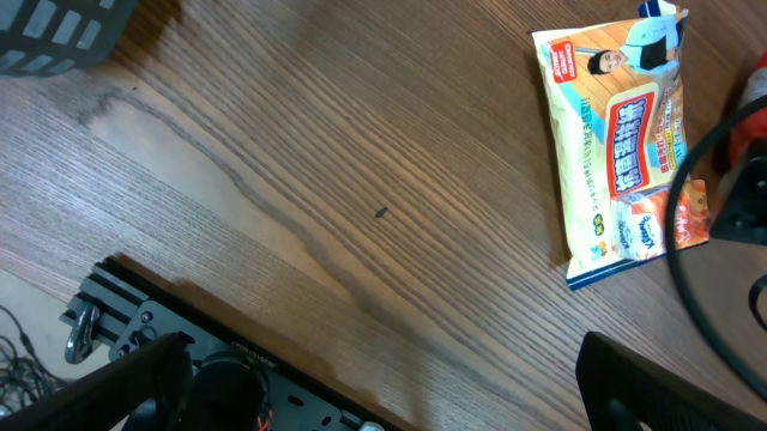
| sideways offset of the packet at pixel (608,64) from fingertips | Right by 16.7 cm. |
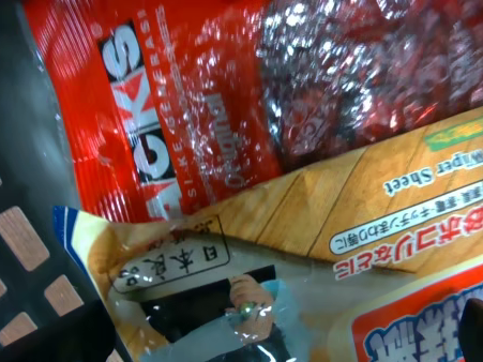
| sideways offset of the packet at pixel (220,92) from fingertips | Left by 2.0 cm. |
